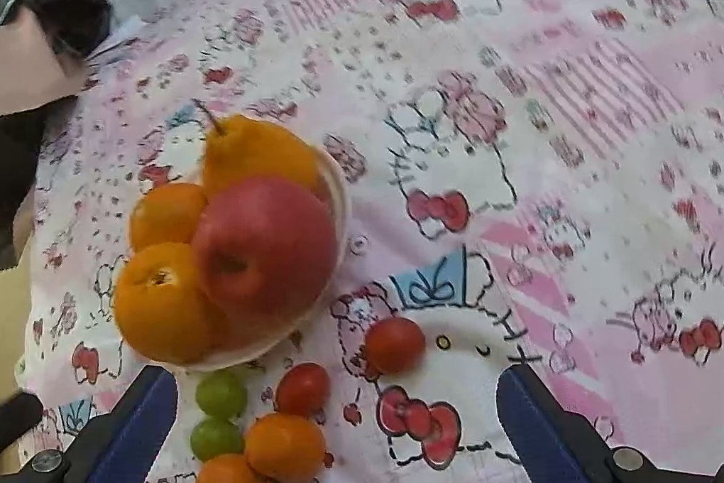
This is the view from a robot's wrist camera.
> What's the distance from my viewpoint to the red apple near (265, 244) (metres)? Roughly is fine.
0.22 m
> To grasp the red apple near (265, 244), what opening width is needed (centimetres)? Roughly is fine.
8 cm
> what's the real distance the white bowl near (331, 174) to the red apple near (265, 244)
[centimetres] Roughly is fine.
11 cm
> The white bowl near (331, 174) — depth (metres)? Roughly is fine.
0.32 m
